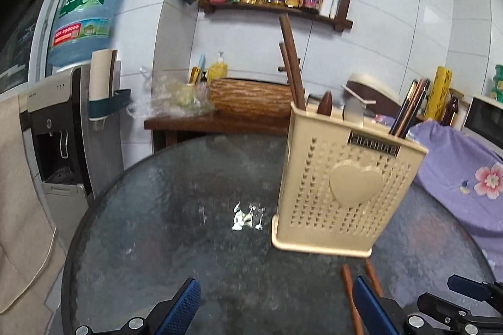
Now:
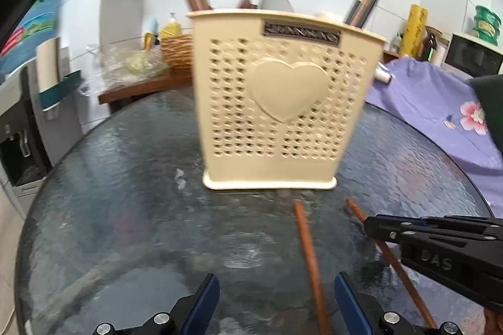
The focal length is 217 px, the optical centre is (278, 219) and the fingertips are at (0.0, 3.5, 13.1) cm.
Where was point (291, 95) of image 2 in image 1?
[357, 190]
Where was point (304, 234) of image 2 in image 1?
[347, 291]
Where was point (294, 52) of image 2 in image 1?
[366, 159]
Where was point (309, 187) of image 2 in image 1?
[351, 254]
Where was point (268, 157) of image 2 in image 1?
[328, 230]
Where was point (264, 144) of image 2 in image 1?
[328, 221]
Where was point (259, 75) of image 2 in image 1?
[339, 172]
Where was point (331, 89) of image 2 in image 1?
[384, 187]
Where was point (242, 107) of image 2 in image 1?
[320, 193]
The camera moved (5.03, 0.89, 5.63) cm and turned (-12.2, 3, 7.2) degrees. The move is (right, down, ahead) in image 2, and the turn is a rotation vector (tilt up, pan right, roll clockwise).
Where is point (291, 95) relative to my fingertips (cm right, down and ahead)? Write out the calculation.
Match in image 1: (357, 190)
Lens distortion: too large to triangulate
Estimated depth ≈ 13.7 cm
Right of the camera ≈ 1.0 cm
Down from the camera ≈ -8.9 cm
From the fingertips = (right, down, depth) - fingertips = (1.0, -8.9, 13.7) - (0.0, 3.5, 13.1) = (1.0, -12.4, 0.6) cm
Between the fingers? no
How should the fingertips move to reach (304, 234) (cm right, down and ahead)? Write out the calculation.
Match in image 1: (347, 291)
Lens distortion: too large to triangulate
Estimated depth ≈ 17.3 cm
Right of the camera = (x - centre x) · depth / focal length = (304 - 278) · 17.3 / 217 = 2.1 cm
Down from the camera = (y - centre y) · depth / focal length = (234 - 219) · 17.3 / 217 = 1.2 cm
From the fingertips = (right, down, depth) - fingertips = (2.1, 1.2, 17.3) - (0.0, 3.5, 13.1) = (2.1, -2.3, 4.2) cm
Between the fingers? no
